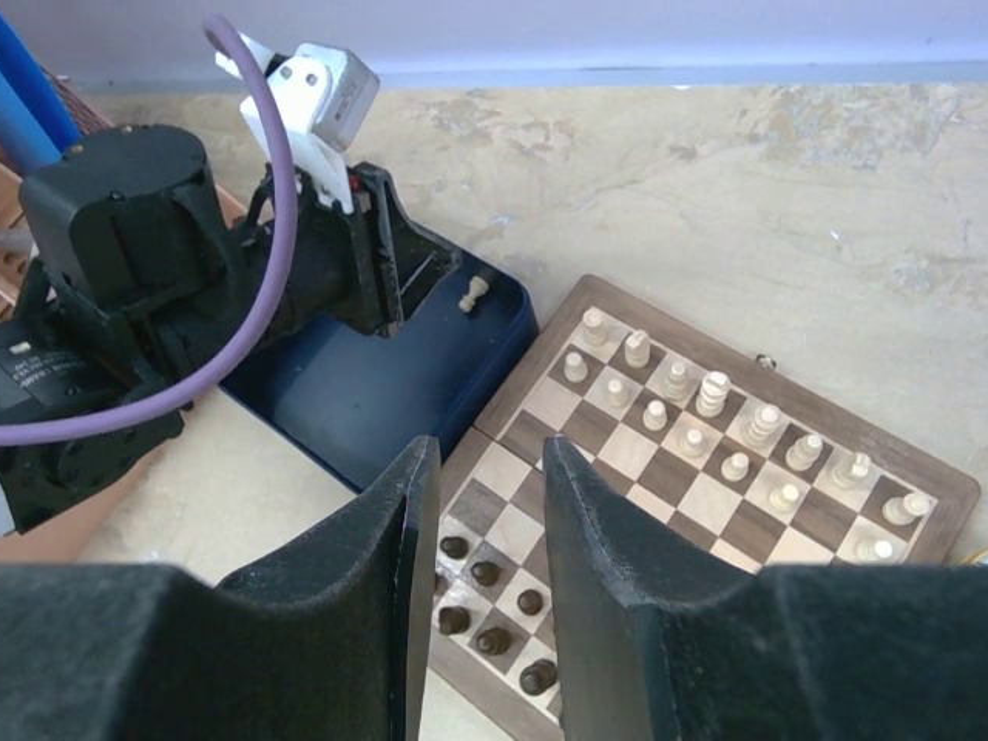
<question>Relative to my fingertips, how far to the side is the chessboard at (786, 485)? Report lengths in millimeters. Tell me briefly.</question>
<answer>About 179 mm to the right.</answer>
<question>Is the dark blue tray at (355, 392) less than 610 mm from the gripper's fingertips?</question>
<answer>Yes.</answer>
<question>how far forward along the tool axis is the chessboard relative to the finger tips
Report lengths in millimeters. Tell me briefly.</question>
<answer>Roughly 124 mm ahead of the tips.</answer>
